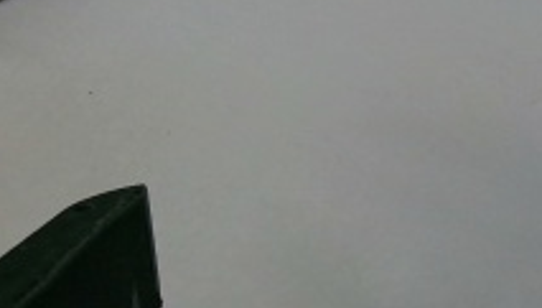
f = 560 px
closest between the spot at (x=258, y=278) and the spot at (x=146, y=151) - The spot at (x=258, y=278)
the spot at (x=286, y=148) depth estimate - 195 mm
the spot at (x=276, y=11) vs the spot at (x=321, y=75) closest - The spot at (x=321, y=75)
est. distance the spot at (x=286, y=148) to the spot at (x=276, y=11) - 86 mm
